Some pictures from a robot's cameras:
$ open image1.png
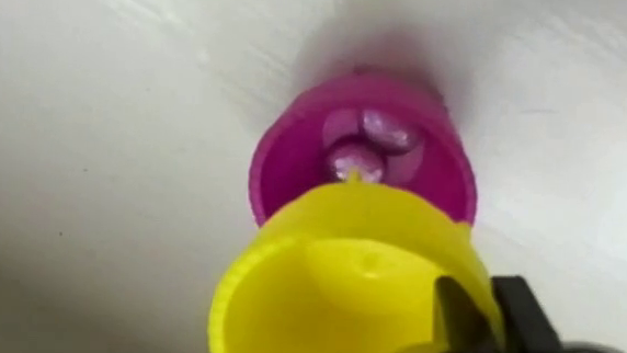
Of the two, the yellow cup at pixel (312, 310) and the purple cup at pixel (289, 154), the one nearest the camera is the yellow cup.
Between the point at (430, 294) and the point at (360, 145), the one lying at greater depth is the point at (360, 145).
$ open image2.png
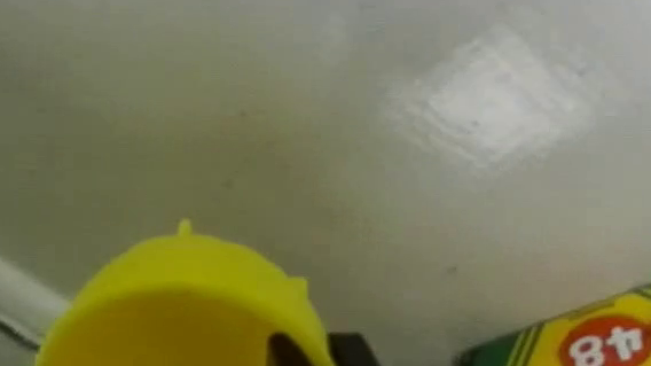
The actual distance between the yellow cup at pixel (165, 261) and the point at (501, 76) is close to 82 millimetres.
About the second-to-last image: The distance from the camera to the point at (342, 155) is 225 millimetres.
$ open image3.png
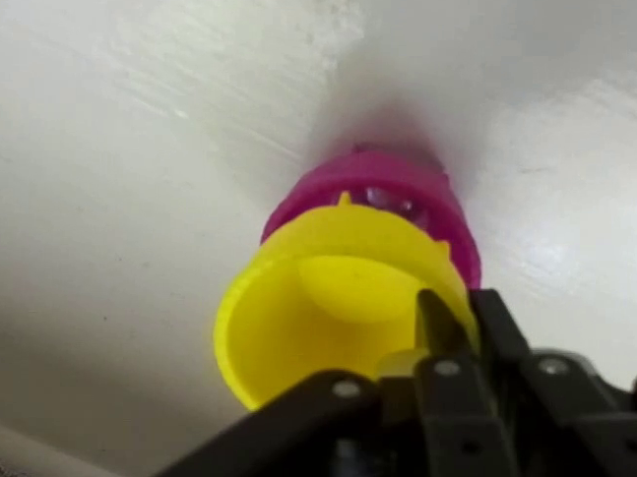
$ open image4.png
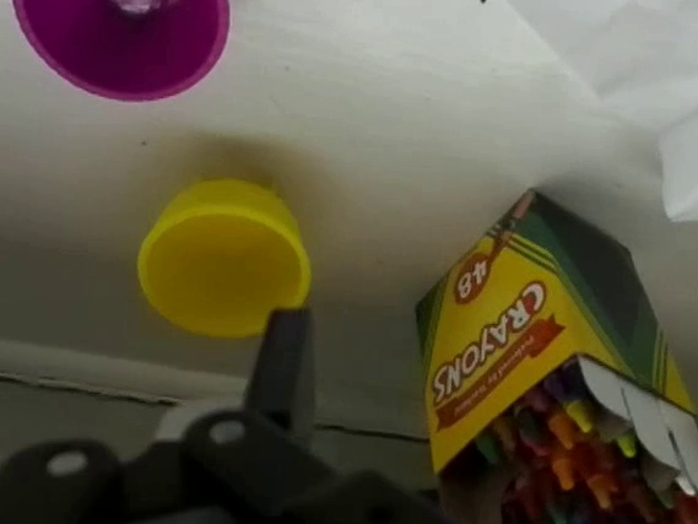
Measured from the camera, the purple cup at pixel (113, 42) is 271 millimetres away.
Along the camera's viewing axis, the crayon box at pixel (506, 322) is 303 millimetres out.
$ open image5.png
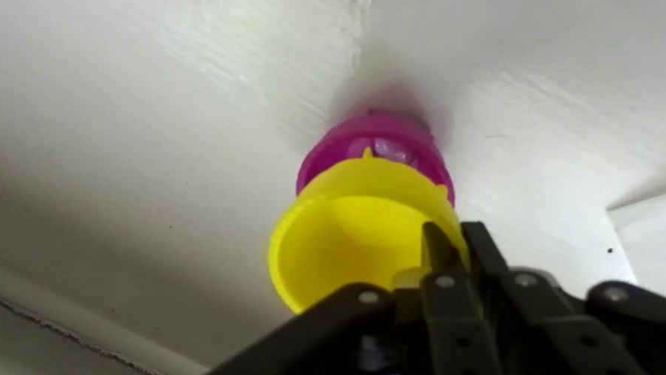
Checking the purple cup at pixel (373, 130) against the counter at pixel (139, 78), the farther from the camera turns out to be the counter.
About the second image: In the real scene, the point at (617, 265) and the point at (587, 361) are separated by 25 millimetres, point to point.
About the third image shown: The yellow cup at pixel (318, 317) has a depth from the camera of 188 millimetres.
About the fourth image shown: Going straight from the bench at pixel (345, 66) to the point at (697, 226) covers 152 millimetres.
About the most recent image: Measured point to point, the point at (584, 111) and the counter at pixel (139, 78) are 175 millimetres apart.
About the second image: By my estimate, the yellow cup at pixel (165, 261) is 164 millimetres from the camera.
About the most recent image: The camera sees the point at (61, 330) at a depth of 315 millimetres.
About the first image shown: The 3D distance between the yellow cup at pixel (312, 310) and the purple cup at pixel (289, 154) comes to 49 millimetres.
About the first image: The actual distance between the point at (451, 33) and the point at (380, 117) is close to 28 millimetres.
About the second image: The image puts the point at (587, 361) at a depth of 210 millimetres.
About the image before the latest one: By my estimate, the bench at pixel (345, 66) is 295 millimetres from the camera.
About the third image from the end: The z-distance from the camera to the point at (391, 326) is 189 millimetres.
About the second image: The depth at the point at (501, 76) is 193 millimetres.
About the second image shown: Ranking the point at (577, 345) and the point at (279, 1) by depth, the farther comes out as the point at (577, 345).
